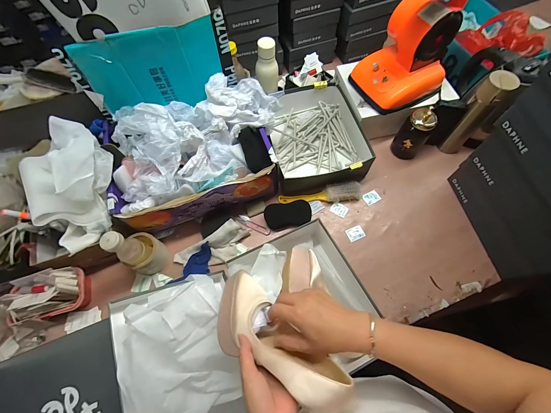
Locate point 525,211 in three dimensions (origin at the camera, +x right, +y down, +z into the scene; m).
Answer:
(0.482, 0.010, 0.497)

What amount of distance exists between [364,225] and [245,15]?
26.99 inches

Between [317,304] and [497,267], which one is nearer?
[317,304]

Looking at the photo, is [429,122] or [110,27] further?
[429,122]

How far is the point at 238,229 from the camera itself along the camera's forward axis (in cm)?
66.9

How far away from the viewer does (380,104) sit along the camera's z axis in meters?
0.695

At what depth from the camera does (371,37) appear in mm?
895

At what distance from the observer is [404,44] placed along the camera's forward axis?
2.133 ft

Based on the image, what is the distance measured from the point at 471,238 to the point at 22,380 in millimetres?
1032

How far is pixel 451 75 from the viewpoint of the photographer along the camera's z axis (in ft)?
2.624

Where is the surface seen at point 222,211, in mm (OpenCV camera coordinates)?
(-146, 13, 711)

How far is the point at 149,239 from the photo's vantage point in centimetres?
63.1

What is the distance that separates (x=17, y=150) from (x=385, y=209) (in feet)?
3.350

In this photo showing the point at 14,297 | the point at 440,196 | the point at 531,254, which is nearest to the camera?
the point at 531,254

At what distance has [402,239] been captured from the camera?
684 mm

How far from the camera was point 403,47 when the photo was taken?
2.152 feet

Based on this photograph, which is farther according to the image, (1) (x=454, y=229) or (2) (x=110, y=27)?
(1) (x=454, y=229)

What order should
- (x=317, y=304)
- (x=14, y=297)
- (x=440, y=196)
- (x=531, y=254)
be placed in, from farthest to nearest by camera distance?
1. (x=440, y=196)
2. (x=14, y=297)
3. (x=531, y=254)
4. (x=317, y=304)

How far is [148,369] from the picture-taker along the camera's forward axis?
430mm

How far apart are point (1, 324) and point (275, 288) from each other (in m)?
0.658

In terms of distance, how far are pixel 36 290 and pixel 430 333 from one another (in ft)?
2.650

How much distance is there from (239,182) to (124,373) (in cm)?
42.0

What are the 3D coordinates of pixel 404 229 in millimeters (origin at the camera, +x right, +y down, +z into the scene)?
(349, 63, 699)
